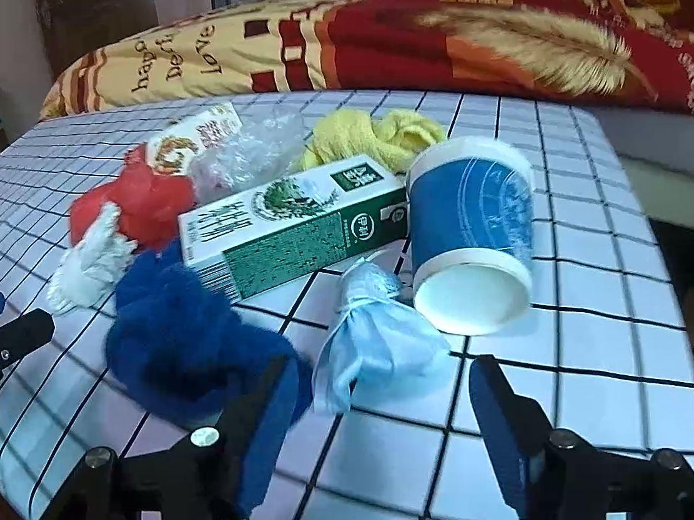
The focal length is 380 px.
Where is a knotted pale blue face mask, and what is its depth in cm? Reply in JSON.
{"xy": [371, 346], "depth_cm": 14.9}
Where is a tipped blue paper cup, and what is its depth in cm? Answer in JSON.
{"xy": [471, 233], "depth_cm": 15.6}
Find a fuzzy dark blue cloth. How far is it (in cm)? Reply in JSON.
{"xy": [190, 333], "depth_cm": 14.0}
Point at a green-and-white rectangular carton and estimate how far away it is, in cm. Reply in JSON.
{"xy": [290, 221], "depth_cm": 19.6}
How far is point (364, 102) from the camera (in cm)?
42.9
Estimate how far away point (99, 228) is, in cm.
19.2
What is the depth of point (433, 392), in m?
0.159
